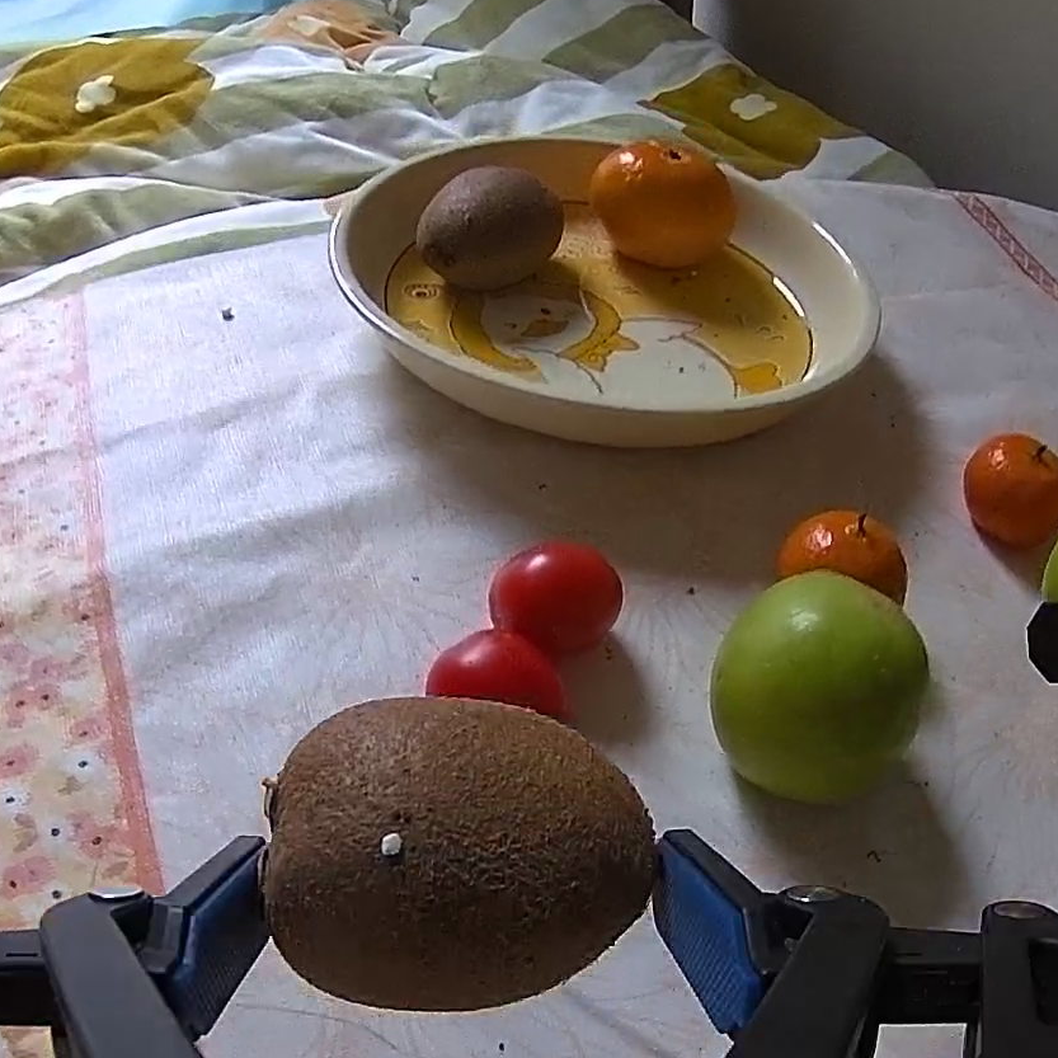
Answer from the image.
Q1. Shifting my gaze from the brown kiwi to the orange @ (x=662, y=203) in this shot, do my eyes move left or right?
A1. Right

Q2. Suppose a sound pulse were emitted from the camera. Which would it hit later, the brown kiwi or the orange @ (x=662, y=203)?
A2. The orange

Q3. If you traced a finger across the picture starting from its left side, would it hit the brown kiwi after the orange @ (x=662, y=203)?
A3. No

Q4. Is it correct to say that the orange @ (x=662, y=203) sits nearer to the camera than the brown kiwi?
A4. No

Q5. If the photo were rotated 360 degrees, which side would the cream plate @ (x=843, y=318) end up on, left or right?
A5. Right

